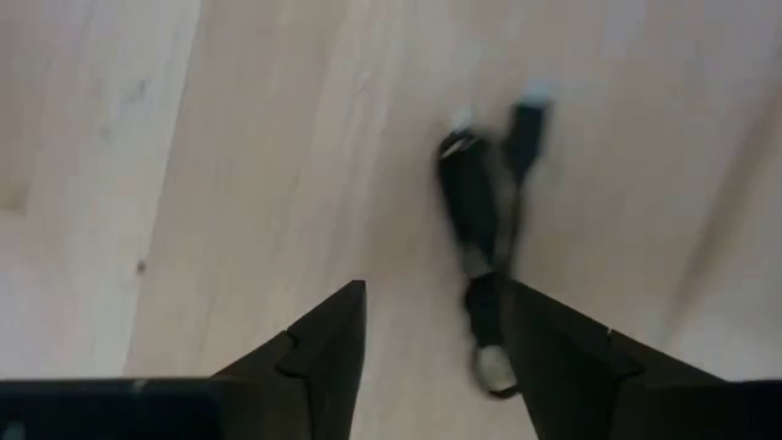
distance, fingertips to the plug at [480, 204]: 37 mm
